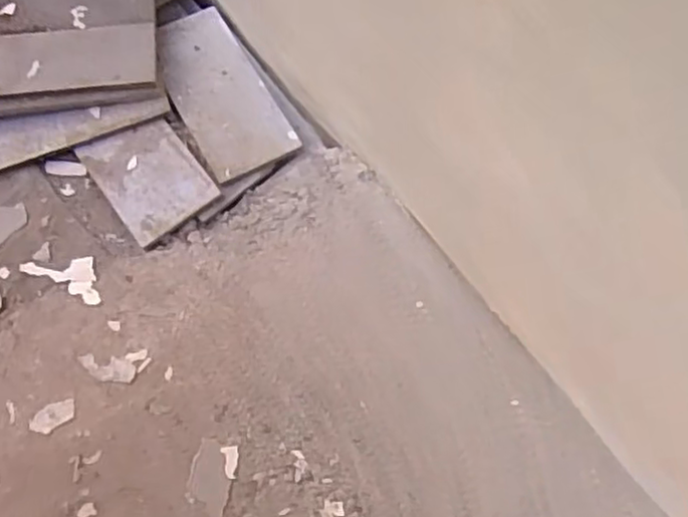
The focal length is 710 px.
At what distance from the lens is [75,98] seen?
675 millimetres

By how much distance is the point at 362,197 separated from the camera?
2.116ft

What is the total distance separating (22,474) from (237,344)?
0.190m

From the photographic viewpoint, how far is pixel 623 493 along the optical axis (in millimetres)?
555

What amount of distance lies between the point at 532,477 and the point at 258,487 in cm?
21.4

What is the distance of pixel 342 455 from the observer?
558mm

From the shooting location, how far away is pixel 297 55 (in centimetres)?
68.3

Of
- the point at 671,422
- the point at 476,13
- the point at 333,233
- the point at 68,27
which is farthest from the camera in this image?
the point at 68,27

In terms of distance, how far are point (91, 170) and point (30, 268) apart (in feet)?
0.358

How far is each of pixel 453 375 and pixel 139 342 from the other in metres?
0.263

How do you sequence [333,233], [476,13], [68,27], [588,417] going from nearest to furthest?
[476,13], [588,417], [333,233], [68,27]

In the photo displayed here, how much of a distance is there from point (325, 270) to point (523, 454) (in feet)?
0.727

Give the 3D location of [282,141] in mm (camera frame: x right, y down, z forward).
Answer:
(-58, -112, 677)

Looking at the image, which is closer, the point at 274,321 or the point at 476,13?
the point at 476,13

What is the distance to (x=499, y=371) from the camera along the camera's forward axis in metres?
0.587

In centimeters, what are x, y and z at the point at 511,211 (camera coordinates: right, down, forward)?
(12.5, -3.5, 52.8)

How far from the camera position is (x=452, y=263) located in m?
0.619

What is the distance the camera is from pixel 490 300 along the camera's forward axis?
0.602 m

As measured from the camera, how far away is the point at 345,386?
57.8 centimetres

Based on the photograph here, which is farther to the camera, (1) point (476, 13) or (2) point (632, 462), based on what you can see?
(2) point (632, 462)

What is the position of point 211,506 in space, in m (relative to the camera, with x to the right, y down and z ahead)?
(-0.101, 0.189, 0.537)

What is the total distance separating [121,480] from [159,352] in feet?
0.343
